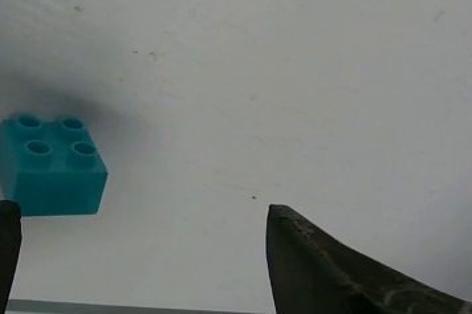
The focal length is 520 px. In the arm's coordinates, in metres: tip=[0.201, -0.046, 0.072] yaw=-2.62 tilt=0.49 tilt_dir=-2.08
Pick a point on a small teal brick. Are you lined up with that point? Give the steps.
Small teal brick: pixel (51, 166)
Spot straight below the gripper: (85, 121)
Error right in the image ≈ -0.018 m
Error up in the image ≈ -0.003 m
Image right, in the arm's axes = (cos(yaw), sin(yaw)) = (cos(-2.62), sin(-2.62)) = (-0.867, -0.498)
Image up, in the arm's axes = (-sin(yaw), cos(yaw)) = (0.498, -0.867)
Move = error right · image right + error up · image up = -0.018 · (-0.867, -0.498) + (-0.003) · (0.498, -0.867) = (0.014, 0.012) m
Goal = tip + move = (0.201, -0.046) + (0.014, 0.012) = (0.215, -0.034) m
Length of the move = √(0.014² + 0.012²) = 0.018 m
Lined up (within 0.02 m)? 0.018 < 0.02, so yes
